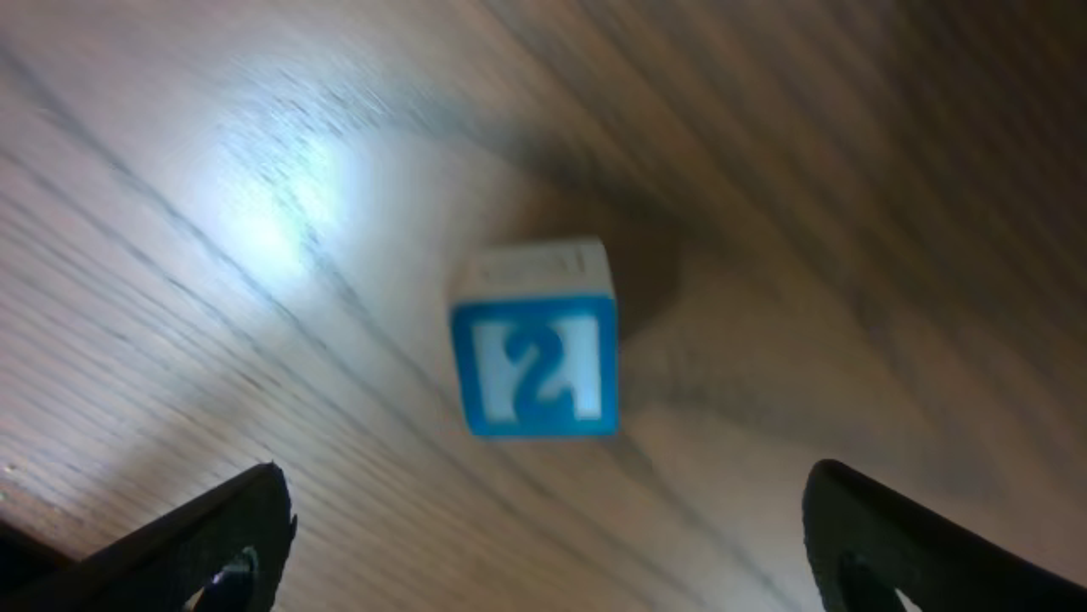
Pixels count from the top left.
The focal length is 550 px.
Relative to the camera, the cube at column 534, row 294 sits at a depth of 9.9 centimeters.
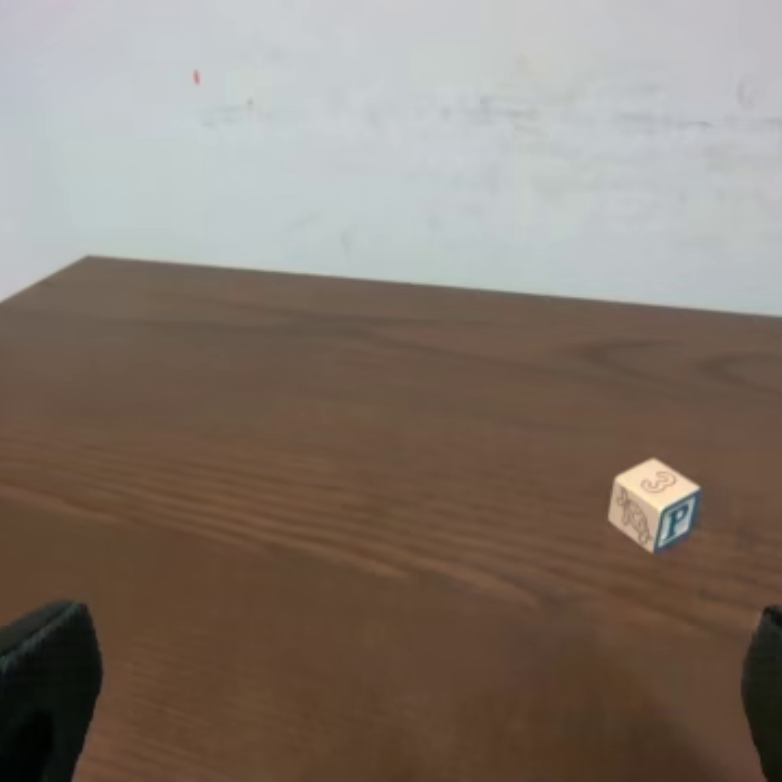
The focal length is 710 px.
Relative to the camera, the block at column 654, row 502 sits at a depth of 33.9 centimeters.
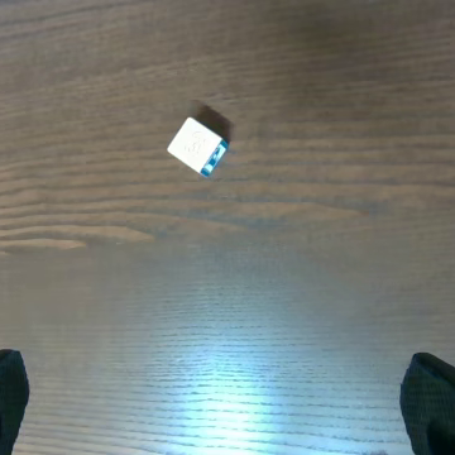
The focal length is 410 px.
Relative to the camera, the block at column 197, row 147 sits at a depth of 29.6 centimeters.
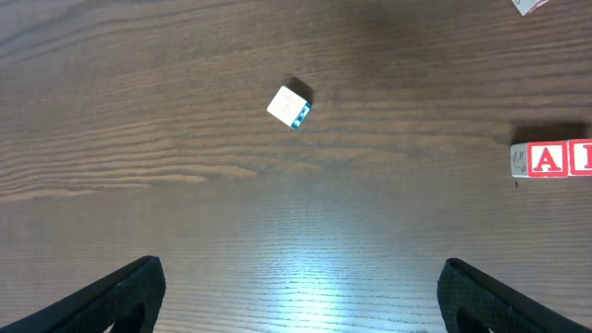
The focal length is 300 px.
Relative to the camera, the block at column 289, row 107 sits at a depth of 29.6 centimeters.
